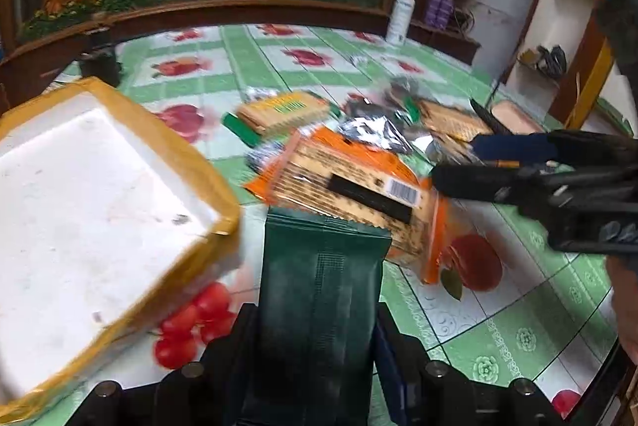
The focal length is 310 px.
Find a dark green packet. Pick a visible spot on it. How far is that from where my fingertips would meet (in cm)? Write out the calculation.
Where the fingertips would meet: at (313, 310), depth ≈ 13.1 cm
Dark green packet: at (310, 386), depth ≈ 9.7 cm
Forward = object depth - fingertip depth = 9.7 - 13.1 = -3.4 cm
Right of the fingertips ≈ -0.1 cm
Down from the fingertips ≈ 2.0 cm
Distance = √(forward² + right² + down²) = √((-3.4)² + (-0.1)² + 2.0²) = 3.9 cm
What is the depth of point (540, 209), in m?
0.092
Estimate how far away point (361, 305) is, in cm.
10.8
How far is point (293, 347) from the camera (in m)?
0.102
